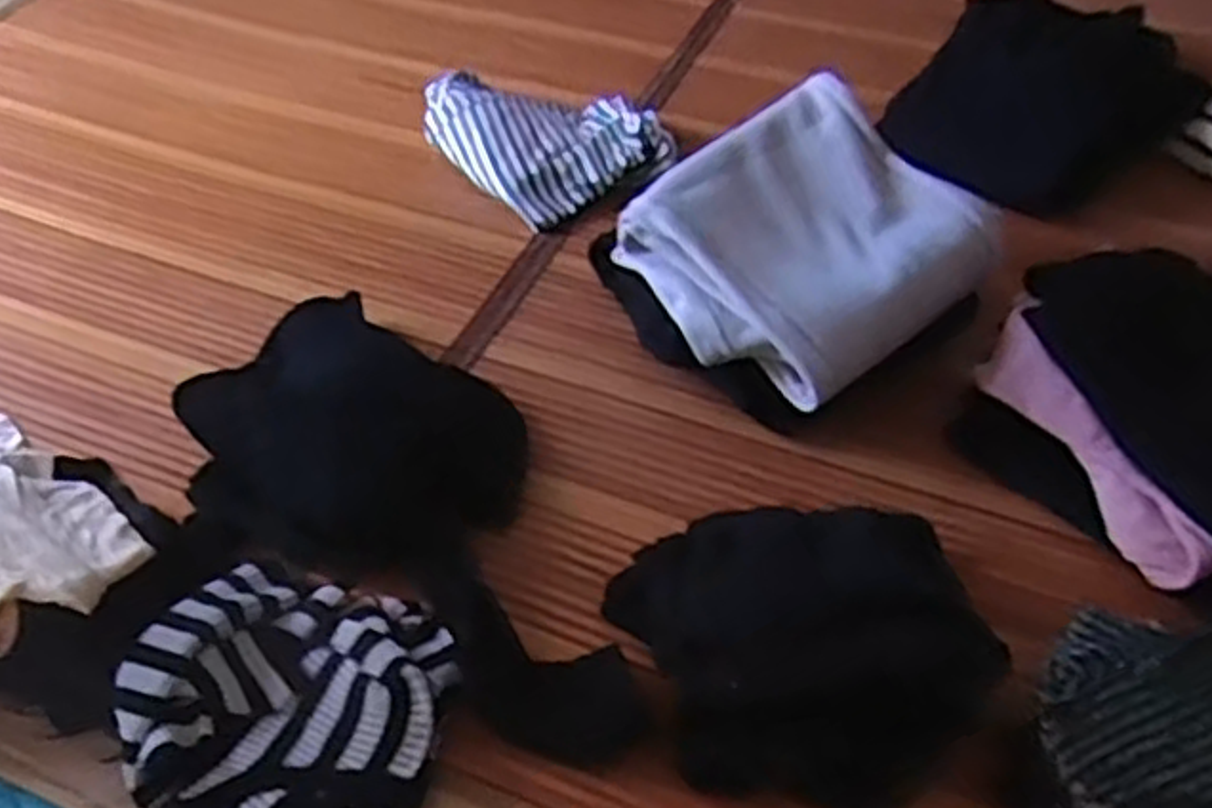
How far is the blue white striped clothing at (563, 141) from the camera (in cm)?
116.0
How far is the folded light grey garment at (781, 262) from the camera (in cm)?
89.5
